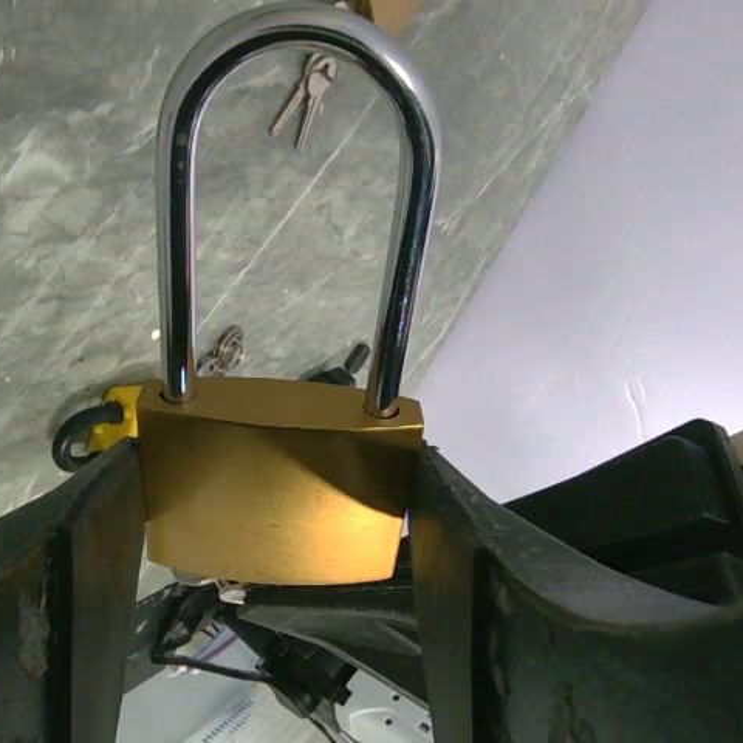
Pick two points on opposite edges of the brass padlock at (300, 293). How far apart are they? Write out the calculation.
Actual size ≈ 4.6 cm
Edges: (159, 285), (416, 301)
Size in the image = √((416 - 159)² + (301 - 285)²) = 257 px
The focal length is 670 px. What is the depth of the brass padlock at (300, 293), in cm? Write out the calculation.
Distance = focal length · actual size / size in the image = 670 · 4.6 / 257 = 12.0 cm
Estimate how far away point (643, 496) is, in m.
0.16
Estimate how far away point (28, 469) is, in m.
0.29
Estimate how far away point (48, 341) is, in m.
0.26
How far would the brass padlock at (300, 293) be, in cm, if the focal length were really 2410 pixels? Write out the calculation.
Distance = focal length · actual size / size in the image = 2410 · 4.6 / 257 = 43.1 cm
